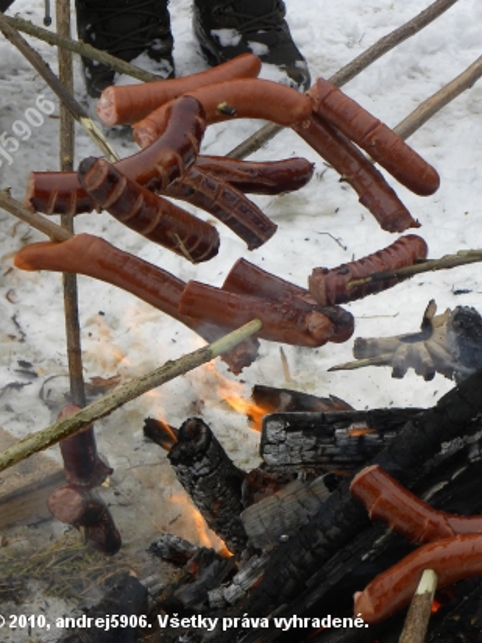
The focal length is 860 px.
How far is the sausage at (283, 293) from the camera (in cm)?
234.0
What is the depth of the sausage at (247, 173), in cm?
240.0
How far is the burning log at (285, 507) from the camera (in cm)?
247.5
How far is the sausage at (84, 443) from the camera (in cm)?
284.6
